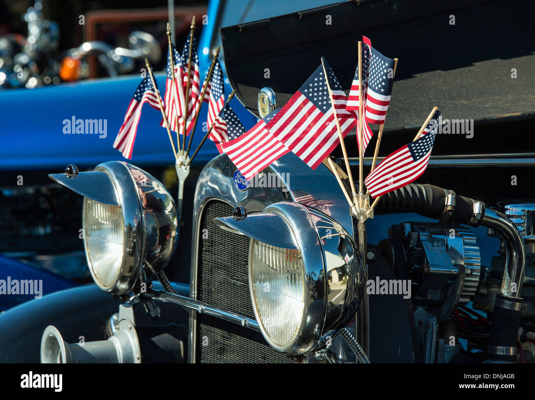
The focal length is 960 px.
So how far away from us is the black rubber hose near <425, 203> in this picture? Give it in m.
~1.5 metres
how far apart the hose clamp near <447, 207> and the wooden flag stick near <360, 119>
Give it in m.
~0.2 metres
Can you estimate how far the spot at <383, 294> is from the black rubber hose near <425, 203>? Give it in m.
~0.2 metres
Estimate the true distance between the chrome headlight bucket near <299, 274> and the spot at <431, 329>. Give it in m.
~0.3 metres
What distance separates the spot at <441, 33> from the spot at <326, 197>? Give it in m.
~0.5 metres
